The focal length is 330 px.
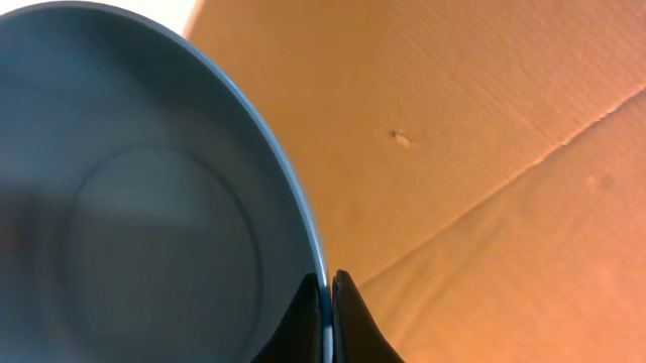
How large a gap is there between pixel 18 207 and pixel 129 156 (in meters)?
0.072

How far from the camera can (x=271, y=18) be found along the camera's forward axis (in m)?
0.379

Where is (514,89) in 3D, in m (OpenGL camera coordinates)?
(0.187, 0.088, -0.313)

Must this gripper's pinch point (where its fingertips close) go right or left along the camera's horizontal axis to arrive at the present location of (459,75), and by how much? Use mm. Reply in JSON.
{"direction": "right", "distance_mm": 141}

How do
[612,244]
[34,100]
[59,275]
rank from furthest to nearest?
[612,244] → [59,275] → [34,100]

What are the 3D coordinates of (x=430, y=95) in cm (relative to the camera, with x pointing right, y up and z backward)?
(11.6, 8.9, -34.3)

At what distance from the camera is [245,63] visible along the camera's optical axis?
40.8 centimetres

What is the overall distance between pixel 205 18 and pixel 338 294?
429 millimetres

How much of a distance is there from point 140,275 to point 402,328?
38.2cm

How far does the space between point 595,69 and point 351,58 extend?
22.3cm

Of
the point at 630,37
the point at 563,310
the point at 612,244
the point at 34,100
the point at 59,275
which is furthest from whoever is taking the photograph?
the point at 563,310

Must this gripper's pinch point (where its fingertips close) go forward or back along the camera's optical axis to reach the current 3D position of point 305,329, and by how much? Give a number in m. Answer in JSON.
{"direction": "back", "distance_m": 0.031}

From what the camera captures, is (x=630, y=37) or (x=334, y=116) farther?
(x=334, y=116)

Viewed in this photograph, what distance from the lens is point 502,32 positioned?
0.995ft

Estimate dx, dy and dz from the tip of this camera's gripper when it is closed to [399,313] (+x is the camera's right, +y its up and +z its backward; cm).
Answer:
(10.8, -14.6, -35.0)

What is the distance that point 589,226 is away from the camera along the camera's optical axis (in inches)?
12.97

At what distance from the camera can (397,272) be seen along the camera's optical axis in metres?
0.424

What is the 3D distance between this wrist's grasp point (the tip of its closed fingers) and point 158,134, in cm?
11.8

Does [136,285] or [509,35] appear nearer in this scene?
[136,285]

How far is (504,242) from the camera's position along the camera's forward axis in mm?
365

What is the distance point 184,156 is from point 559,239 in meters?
0.378

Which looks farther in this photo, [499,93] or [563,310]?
[563,310]

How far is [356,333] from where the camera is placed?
6.6cm

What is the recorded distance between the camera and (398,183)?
38.5 cm

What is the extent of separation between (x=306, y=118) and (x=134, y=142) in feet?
0.834

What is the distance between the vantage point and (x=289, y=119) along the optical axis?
0.409 m

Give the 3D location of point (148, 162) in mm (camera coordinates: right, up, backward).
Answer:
(-86, 9, -165)
